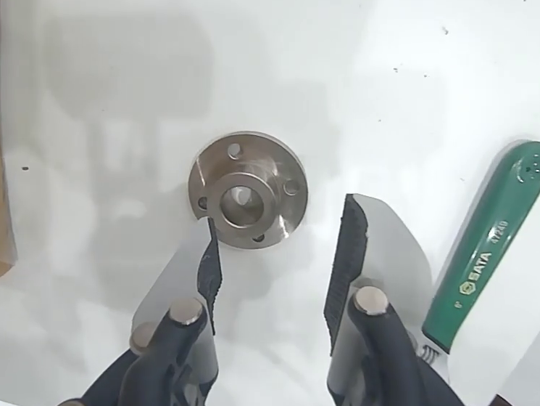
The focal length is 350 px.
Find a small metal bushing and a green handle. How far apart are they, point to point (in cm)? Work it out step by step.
Small metal bushing: at (248, 182), depth ≈ 14.9 cm
Green handle: at (515, 184), depth ≈ 14.7 cm
Gap across the image ≈ 11.7 cm
Depth gap = 14.9 - 14.7 = 0.2 cm
Distance = √(gap across the image² + depth gap²) = √(11.7² + 0.2²) = 11.7 cm
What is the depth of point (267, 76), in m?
0.15
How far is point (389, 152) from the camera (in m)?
0.16
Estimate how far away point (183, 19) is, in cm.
14.1
